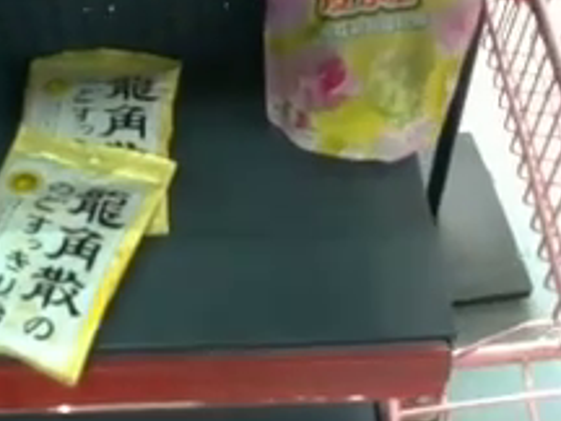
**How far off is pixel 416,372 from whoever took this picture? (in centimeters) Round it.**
It's about 62 cm away.

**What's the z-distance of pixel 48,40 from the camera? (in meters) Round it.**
0.71 m from the camera.

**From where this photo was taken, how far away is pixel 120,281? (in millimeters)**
Looks like 616 mm.

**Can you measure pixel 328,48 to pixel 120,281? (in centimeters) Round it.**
Straight line: 23 cm.

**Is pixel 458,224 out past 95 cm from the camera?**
Yes

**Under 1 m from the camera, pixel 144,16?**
Yes

